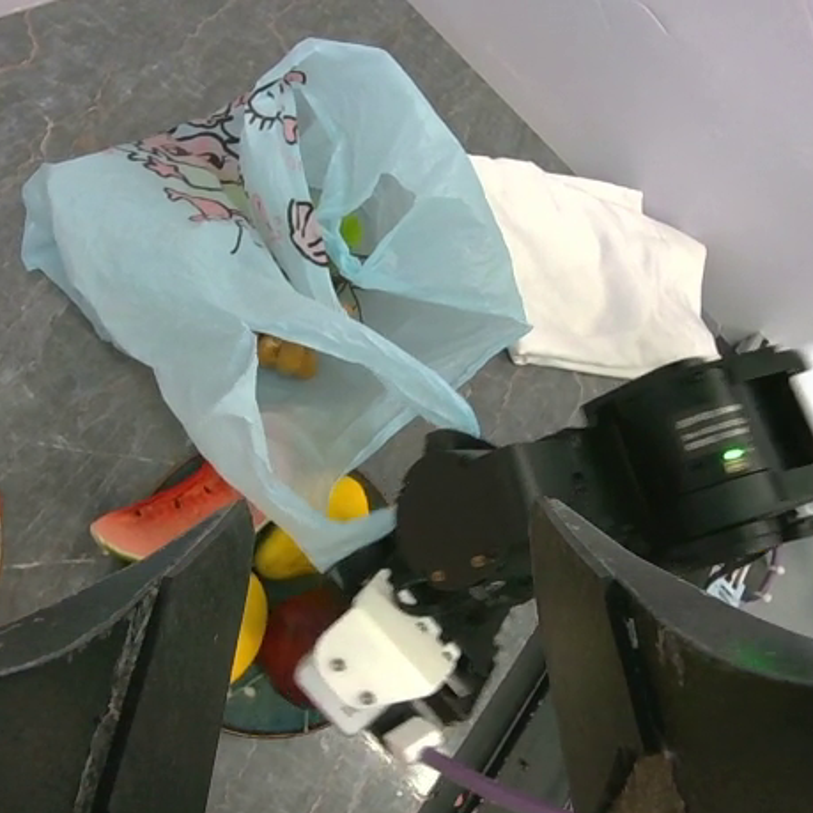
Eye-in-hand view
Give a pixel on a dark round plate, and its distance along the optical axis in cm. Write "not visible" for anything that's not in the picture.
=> (263,705), 46.2 centimetres
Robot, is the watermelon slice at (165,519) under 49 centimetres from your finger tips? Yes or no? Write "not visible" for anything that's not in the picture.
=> yes
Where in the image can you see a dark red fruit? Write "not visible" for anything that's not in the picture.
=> (294,638)
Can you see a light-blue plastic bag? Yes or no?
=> yes
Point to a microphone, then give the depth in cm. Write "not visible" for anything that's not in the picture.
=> not visible
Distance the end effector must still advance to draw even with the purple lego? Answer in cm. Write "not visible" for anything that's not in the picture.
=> not visible
